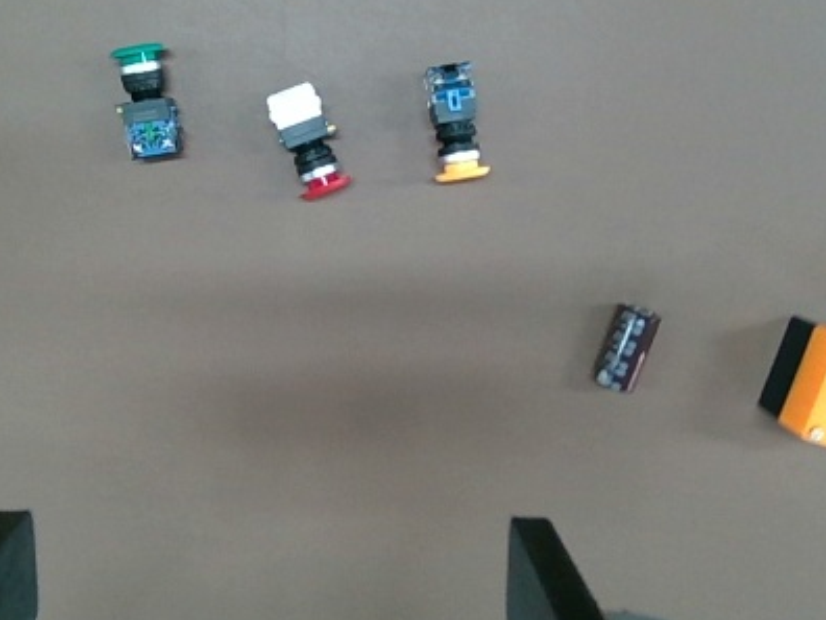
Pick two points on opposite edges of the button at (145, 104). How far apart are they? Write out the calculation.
True span ≈ 8.1 cm
Endpoints: (133, 44), (157, 158)
Apparent span = √((157 − 133)² + (158 − 44)²) = 116 px
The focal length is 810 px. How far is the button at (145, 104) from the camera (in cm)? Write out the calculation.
Depth = focal length × true span / apparent span = 810 × 8.1 / 116 = 56.6 cm
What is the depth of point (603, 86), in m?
0.590
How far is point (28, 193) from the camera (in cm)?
60.5
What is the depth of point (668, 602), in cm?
64.8
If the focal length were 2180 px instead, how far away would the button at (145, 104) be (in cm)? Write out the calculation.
Depth = focal length × true span / apparent span = 2180 × 8.1 / 116 = 152.2 cm
